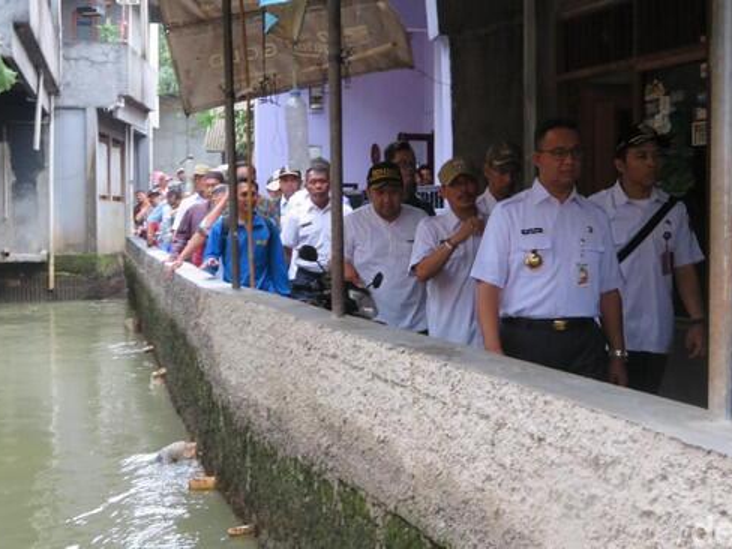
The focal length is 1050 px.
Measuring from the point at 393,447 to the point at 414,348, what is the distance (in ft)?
1.21

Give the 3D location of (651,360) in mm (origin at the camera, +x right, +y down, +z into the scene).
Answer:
(1326, 400, 4887)

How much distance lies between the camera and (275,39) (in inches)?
359

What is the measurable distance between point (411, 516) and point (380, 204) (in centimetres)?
247

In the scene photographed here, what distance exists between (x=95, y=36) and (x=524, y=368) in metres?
24.5

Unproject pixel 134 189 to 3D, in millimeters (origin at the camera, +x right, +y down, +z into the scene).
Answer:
(-6183, -2261, 28176)

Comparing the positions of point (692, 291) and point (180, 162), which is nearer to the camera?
point (692, 291)

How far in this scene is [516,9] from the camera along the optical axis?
25.0 feet

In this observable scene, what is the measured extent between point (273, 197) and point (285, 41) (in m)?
3.79

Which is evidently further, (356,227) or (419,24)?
(419,24)

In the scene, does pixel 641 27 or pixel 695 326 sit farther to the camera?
pixel 641 27

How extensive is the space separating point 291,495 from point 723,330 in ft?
9.35

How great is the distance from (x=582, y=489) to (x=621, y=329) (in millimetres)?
1896

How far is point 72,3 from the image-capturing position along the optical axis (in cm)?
2496

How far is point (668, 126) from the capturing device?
6.25m

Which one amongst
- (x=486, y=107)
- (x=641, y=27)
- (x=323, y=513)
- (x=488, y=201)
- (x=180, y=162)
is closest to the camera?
(x=323, y=513)

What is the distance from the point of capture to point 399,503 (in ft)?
12.1

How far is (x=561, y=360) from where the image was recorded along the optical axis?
4.15 m

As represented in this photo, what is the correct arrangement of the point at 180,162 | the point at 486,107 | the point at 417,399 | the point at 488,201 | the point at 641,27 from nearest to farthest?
the point at 417,399, the point at 488,201, the point at 641,27, the point at 486,107, the point at 180,162

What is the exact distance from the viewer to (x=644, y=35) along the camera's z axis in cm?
646

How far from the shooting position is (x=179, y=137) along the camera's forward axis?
132 feet

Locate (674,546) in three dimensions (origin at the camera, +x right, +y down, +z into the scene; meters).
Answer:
(0.68, 0.60, 2.31)

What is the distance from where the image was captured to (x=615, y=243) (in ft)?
15.8
